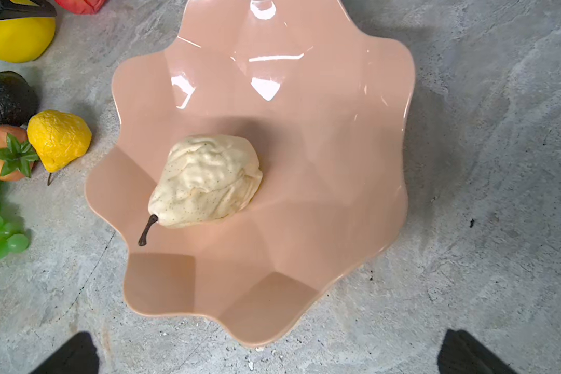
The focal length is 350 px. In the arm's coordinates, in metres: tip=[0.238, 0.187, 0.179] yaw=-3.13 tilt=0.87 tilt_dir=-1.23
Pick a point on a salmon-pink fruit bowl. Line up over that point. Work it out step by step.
Salmon-pink fruit bowl: pixel (272, 72)
Spot straight below the gripper: (352, 308)
Gap right in the image ≈ -0.050 m
Gap up in the image ≈ 0.177 m
Image right, in the arm's axes = (cos(yaw), sin(yaw)) = (cos(-3.13), sin(-3.13)) = (-1.000, -0.012)
Image up, in the arm's axes = (-sin(yaw), cos(yaw)) = (0.012, -1.000)
Move = gap right × image right + gap up × image up = -0.050 × (-1.000, -0.012) + 0.177 × (0.012, -1.000) = (0.052, -0.176) m
Goal = tip + move = (0.238, 0.187) + (0.052, -0.176) = (0.290, 0.011) m
Length of the move = √(0.052² + (-0.176)²) = 0.184 m
Lined up before moving (within 0.02 m)? 0.184 ≥ 0.02, so no
